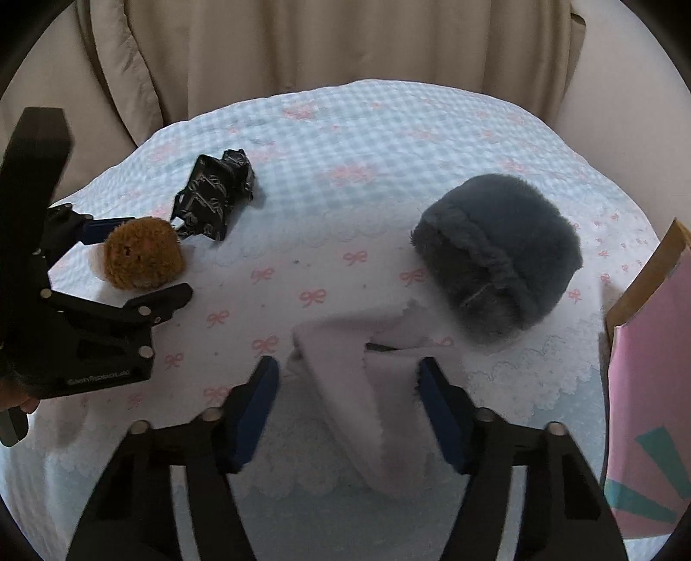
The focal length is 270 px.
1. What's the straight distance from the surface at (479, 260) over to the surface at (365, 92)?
I get 35.7 cm.
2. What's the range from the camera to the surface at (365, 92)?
Roughly 31.7 cm.
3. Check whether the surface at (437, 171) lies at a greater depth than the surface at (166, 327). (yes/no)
Yes
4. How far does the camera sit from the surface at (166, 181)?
The surface at (166, 181) sits about 24.4 cm away.
